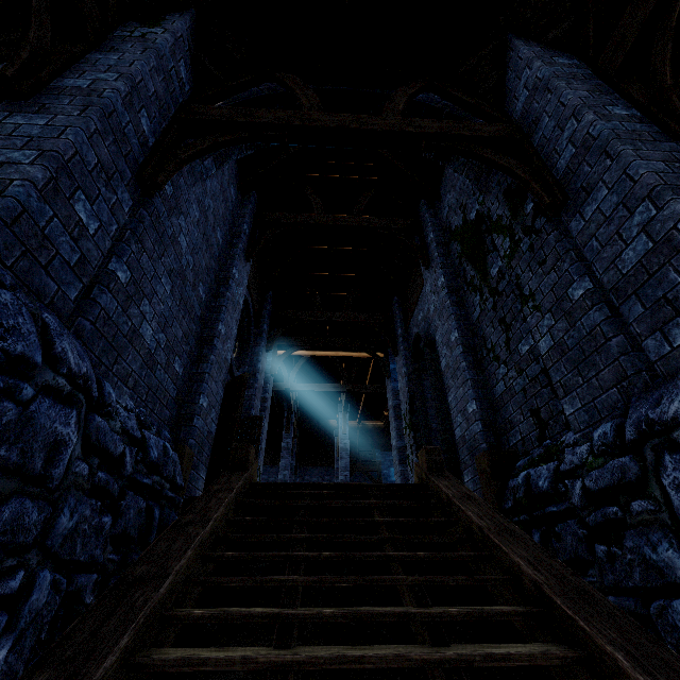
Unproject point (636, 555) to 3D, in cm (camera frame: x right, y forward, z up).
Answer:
(202, 231, -146)

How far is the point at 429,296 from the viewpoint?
8188 mm

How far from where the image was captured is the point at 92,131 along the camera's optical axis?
274 centimetres

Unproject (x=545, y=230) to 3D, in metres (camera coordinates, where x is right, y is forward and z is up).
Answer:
(2.38, 3.93, 1.27)

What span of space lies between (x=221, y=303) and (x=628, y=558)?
6460 mm

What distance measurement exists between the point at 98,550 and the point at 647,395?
4221mm

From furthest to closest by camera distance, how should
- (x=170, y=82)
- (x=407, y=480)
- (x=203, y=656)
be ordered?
(x=407, y=480), (x=170, y=82), (x=203, y=656)

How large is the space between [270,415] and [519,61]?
925 inches

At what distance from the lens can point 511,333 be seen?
510 centimetres

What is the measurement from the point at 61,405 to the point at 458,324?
6.14 m

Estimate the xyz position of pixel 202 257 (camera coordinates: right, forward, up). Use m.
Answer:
(-2.45, 6.04, 1.46)

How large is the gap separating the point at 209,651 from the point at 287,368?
1737 centimetres

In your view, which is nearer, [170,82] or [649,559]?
[649,559]

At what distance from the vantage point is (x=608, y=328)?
303 cm

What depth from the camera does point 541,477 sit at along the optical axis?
11.7ft

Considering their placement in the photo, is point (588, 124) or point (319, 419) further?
point (319, 419)

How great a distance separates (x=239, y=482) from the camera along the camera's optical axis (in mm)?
4453

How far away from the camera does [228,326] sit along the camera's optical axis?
269 inches

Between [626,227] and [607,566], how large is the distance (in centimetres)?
270

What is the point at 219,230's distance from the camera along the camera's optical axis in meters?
6.95

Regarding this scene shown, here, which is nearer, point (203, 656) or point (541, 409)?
point (203, 656)

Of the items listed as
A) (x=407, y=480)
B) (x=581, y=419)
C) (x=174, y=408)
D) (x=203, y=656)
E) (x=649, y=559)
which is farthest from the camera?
(x=407, y=480)

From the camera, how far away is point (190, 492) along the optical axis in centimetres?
505
